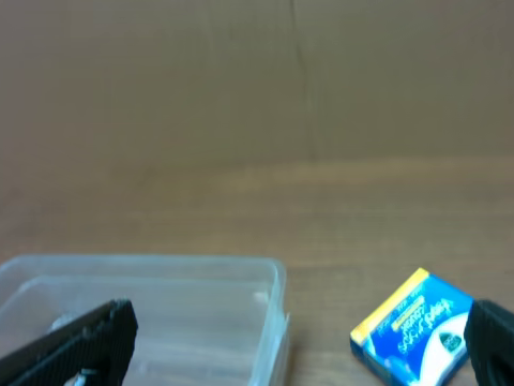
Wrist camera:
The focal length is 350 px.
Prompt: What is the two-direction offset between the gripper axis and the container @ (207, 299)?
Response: It's 9.6 cm left and 18.9 cm down in the gripper's frame.

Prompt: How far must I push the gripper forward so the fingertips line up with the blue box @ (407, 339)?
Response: Around 15.5 cm to go.

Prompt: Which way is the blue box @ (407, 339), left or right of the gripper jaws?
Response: The blue box @ (407, 339)? right.

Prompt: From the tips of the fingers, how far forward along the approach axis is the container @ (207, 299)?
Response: Roughly 21.8 cm ahead of the tips.

